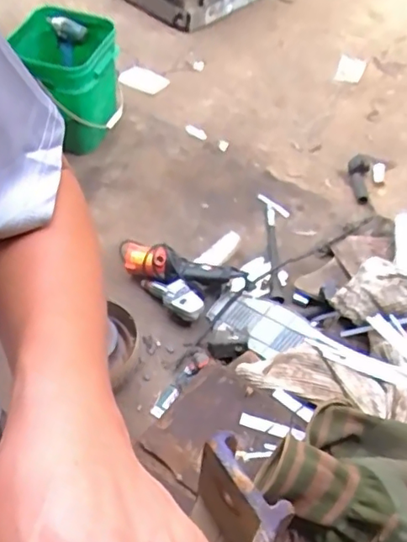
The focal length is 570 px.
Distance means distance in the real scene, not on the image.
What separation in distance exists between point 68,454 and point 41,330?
2.91 inches

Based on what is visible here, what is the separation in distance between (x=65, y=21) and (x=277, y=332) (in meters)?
1.293

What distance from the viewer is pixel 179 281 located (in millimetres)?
1578

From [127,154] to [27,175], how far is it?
1.770 m

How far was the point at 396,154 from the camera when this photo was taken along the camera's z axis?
7.063 ft

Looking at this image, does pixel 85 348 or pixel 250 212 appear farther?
pixel 250 212

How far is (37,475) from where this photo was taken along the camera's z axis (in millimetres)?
198

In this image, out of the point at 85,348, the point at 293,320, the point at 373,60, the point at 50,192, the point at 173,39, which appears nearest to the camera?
the point at 85,348

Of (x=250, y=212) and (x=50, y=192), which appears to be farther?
(x=250, y=212)

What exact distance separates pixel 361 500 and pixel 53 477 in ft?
1.132

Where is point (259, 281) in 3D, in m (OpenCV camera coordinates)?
(0.157, 0.034, 1.636)

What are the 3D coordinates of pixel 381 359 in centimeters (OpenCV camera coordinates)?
(18.0, 9.1, 58.7)

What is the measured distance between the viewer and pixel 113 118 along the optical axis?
2.119 m

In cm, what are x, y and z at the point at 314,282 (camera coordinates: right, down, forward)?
(30.9, 3.6, 161.7)

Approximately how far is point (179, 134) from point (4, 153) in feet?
5.948

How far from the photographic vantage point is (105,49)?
1979mm

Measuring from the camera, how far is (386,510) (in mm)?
458

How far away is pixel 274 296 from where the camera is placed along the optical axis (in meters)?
1.618

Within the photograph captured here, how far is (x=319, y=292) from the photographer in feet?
5.218

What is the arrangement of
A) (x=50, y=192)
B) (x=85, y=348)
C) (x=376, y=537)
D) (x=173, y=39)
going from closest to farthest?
(x=85, y=348), (x=50, y=192), (x=376, y=537), (x=173, y=39)

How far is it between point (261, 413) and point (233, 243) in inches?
44.23

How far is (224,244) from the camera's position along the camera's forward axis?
65.62 inches
